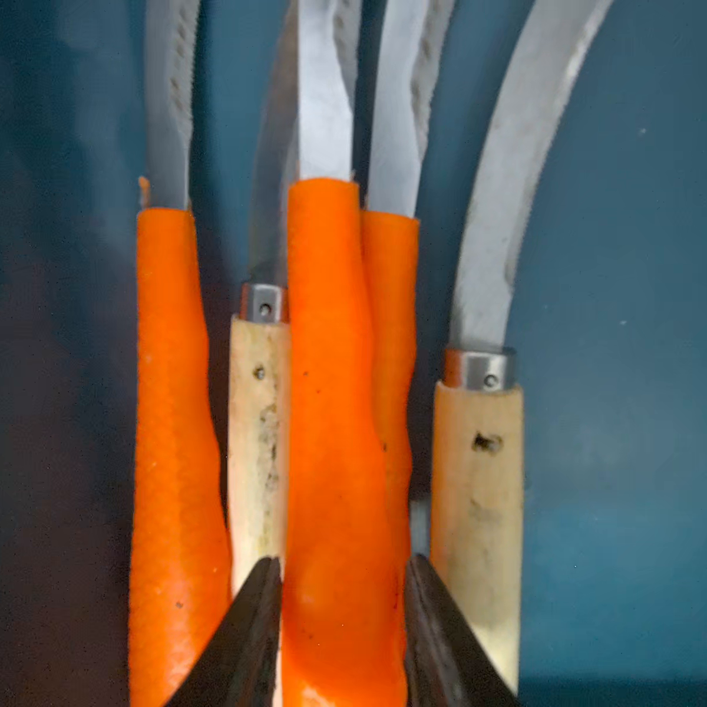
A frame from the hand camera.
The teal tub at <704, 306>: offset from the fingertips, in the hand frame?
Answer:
right 89 millimetres, up 54 millimetres, forward 31 millimetres
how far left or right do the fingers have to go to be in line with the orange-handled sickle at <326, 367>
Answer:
left 4 millimetres
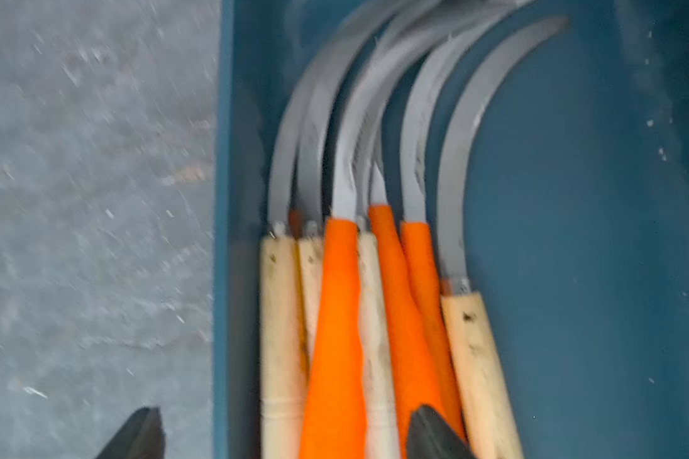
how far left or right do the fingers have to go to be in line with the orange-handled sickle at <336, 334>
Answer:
right 21 millimetres
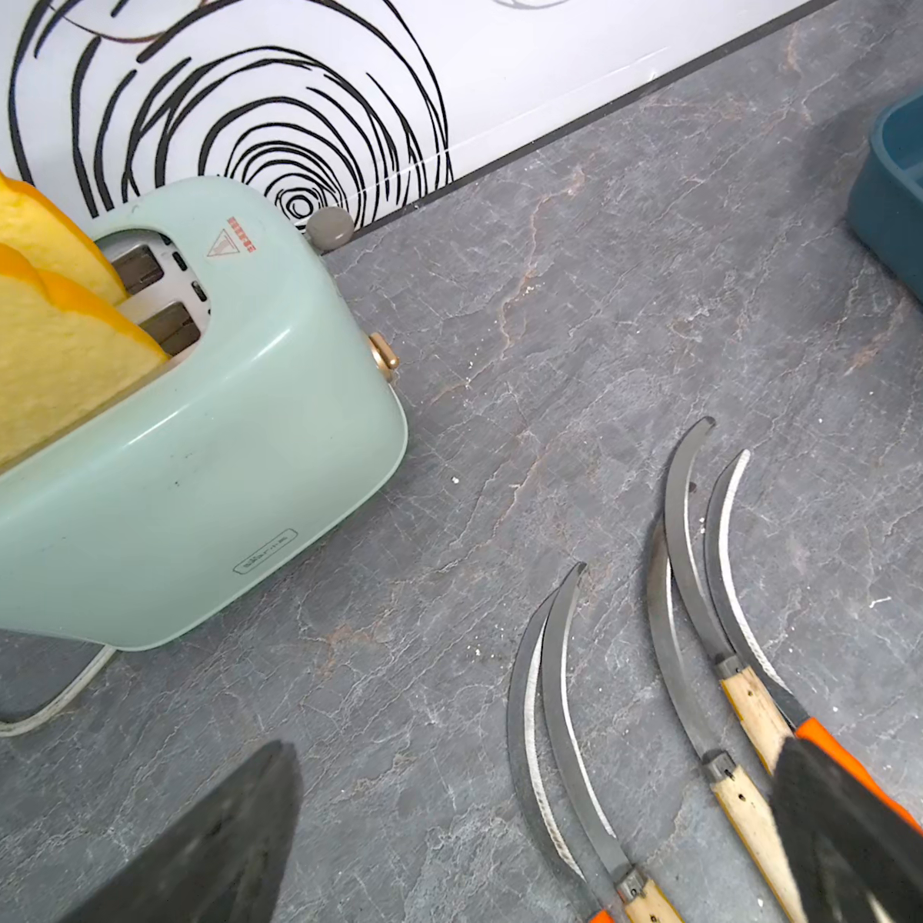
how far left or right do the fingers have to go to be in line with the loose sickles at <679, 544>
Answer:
right 96 millimetres
